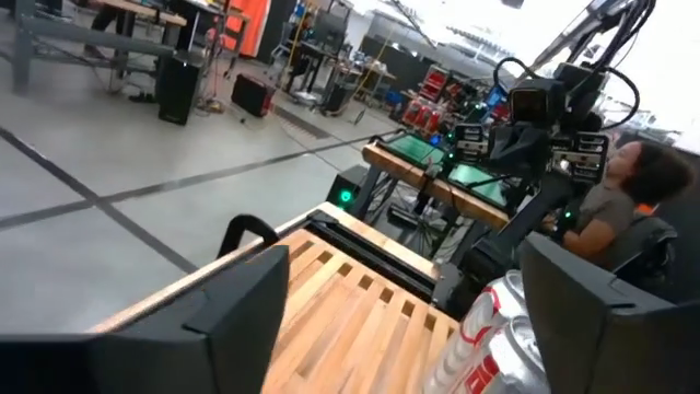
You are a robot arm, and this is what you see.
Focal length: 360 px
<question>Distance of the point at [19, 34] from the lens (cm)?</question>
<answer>The depth is 240.8 cm.</answer>
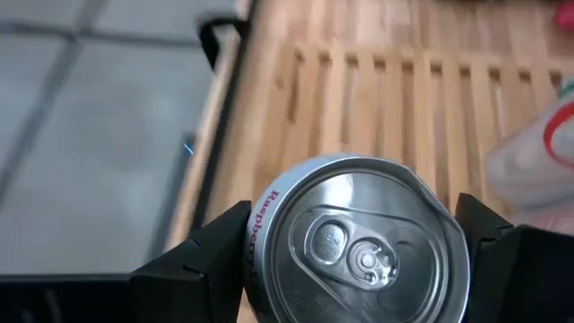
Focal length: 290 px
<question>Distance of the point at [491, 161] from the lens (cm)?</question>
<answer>The depth is 23.0 cm.</answer>
